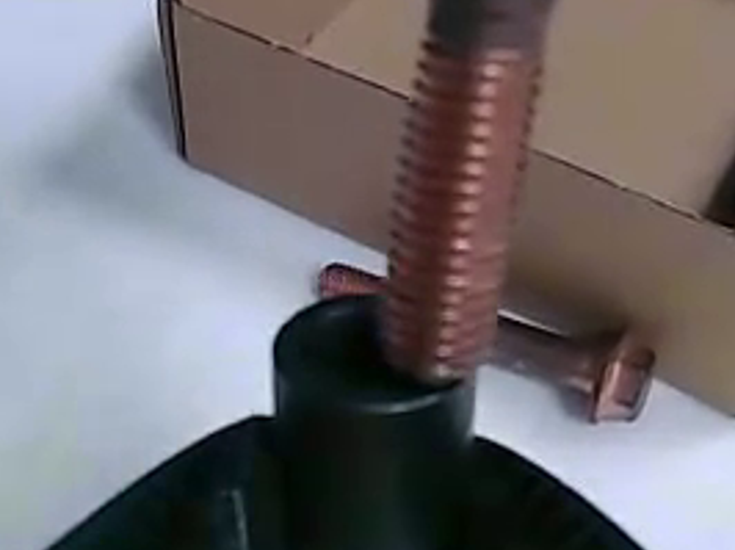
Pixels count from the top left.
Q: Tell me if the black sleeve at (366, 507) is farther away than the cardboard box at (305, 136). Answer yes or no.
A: no
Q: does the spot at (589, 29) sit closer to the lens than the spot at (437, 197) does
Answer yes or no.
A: no
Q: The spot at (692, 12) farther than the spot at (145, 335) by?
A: 3.0 inches
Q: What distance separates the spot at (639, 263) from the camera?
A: 9.9 inches
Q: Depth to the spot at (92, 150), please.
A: 12.3 inches
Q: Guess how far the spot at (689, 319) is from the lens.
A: 10.0 inches
